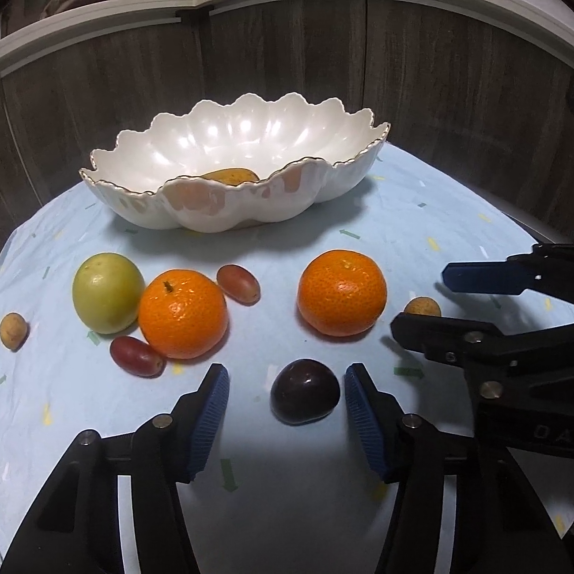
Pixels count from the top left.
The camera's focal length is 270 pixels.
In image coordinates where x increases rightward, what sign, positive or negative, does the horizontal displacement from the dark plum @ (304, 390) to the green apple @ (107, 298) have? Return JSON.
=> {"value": "negative"}
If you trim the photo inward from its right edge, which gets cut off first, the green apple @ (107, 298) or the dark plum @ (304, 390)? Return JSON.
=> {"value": "the dark plum"}
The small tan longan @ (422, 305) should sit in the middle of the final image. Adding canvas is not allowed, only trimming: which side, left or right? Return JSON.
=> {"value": "left"}
